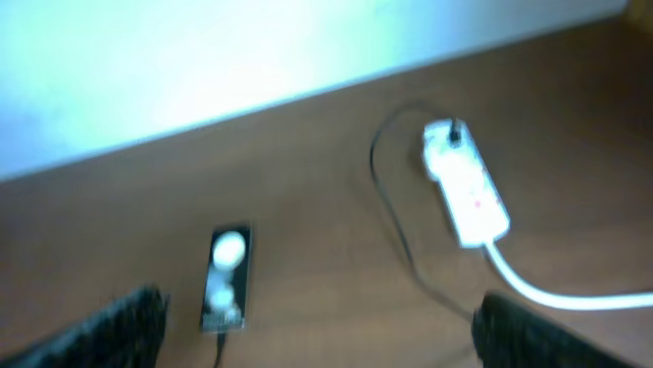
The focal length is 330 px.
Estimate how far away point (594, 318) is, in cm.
35.8
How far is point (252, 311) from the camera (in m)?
0.459
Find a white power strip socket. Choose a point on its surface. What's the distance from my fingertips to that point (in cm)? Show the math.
Where the fingertips would meet: pixel (322, 305), depth ≈ 9.5 cm
White power strip socket: pixel (456, 169), depth ≈ 47.2 cm
Forward = object depth − fingertip depth = 47.2 − 9.5 = 37.7 cm
Right of the fingertips ≈ 19.0 cm
Down from the fingertips ≈ -5.5 cm
Straight-line distance = √(forward² + right² + down²) = √(37.7² + 19.0² + (-5.5)²) = 42.6 cm
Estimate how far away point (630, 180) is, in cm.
43.5
